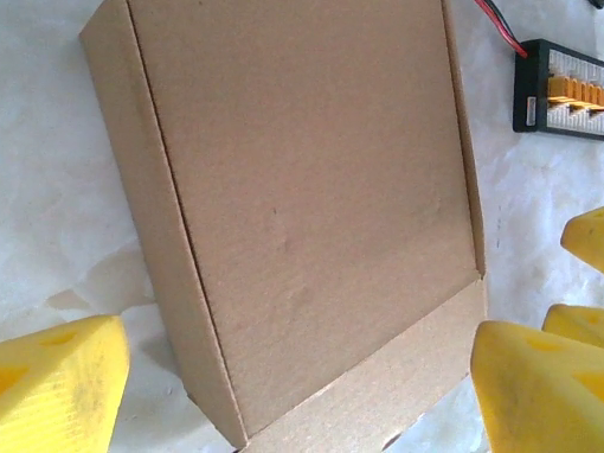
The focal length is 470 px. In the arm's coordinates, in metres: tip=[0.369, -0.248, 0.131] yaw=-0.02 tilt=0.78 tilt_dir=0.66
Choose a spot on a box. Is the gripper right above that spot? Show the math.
Box: pixel (284, 117)
Going straight down, the gripper lands at: (124, 257)
Offset right in the picture ~ 0.039 m
Offset up in the picture ~ 0.053 m
Picture right, in the arm's axes = (cos(yaw), sin(yaw)) = (cos(-0.02), sin(-0.02)) = (1.000, -0.020)
Picture up, in the arm's axes = (-sin(yaw), cos(yaw)) = (0.020, 1.000)
Move = offset right * picture right + offset up * picture up = 0.039 * (1.000, -0.020) + 0.053 * (0.020, 1.000) = (0.040, 0.052) m
Goal = tip + move = (0.369, -0.248) + (0.040, 0.052) = (0.409, -0.196) m
Distance to move = sqrt(0.040**2 + 0.052**2) = 0.066 m
Lined up (within 0.02 m)? 0.066 >= 0.02, so no
